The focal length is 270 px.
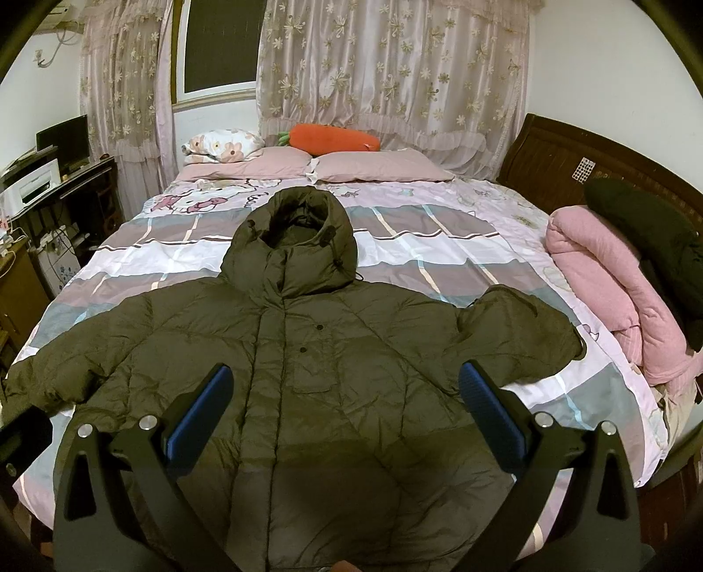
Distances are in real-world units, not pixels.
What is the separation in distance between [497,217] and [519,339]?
35.58 inches

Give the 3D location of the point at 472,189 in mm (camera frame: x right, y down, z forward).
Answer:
(742, -578, 1405)

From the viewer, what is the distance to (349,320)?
1.599 feet

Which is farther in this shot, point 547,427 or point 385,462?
point 385,462

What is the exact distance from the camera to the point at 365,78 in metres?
1.317

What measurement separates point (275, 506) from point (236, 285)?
0.413 meters

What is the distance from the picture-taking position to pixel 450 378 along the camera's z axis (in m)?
0.369

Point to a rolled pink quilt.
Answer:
(615, 299)

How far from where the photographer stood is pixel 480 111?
1.438 meters

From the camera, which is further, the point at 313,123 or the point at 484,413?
the point at 313,123

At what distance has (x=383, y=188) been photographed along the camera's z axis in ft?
4.016

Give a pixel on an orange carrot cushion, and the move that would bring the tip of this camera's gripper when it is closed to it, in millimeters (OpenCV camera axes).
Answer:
(336,139), offset (-63, -922, 1318)

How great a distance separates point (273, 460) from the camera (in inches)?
10.84

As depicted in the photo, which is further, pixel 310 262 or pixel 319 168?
pixel 319 168

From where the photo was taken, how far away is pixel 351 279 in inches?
22.74

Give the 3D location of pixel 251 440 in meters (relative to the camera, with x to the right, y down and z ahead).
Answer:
(-0.122, 0.196, 0.294)

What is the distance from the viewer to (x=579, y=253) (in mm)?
677

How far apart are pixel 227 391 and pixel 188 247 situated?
729 millimetres

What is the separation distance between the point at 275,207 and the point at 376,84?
1.331 m
